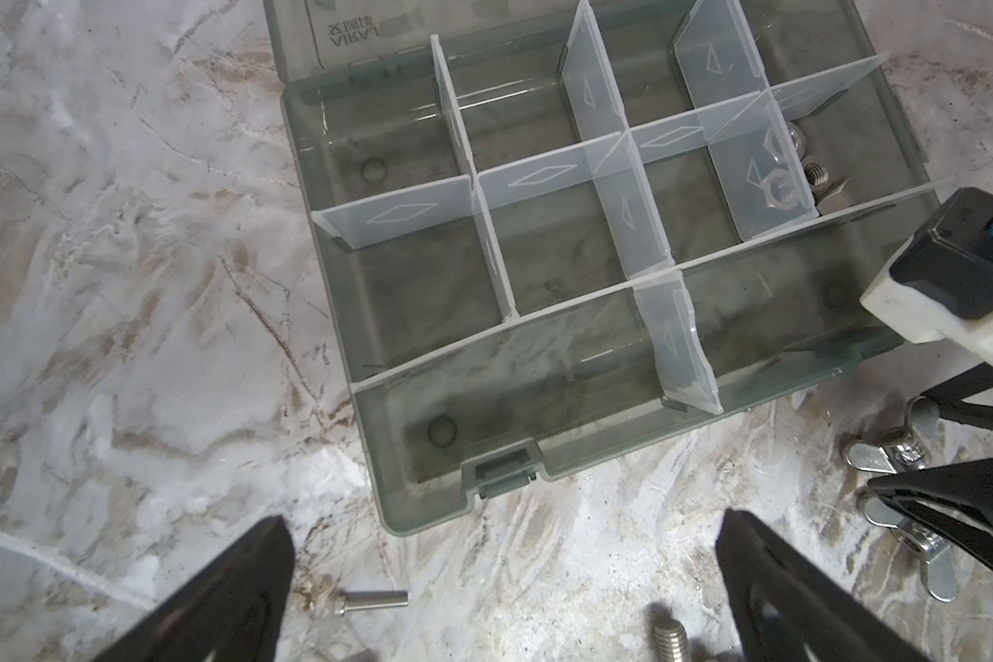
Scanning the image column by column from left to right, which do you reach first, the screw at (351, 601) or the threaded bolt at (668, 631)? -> The screw
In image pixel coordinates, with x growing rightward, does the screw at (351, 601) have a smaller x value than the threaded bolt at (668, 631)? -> Yes
